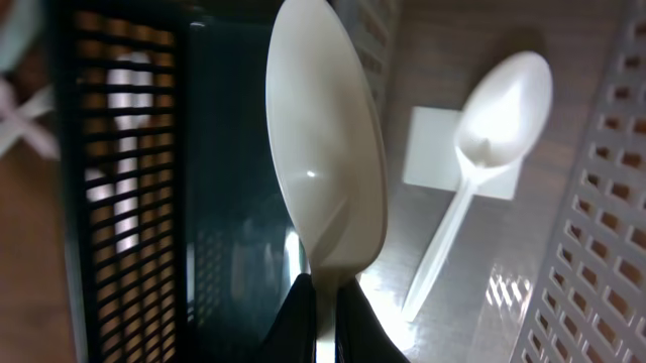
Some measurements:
What's the depth to the spot at pixel (225, 126) in metres?
0.213 m
Between the spot at pixel (139, 150) and the spot at pixel (225, 126), what's the distance in metres?
0.052 m
What distance is there between the spot at pixel (463, 147) and the spot at pixel (496, 215) in metres?
0.043 m
From the camera, how far is the spot at pixel (463, 147) in metres?
0.182 m
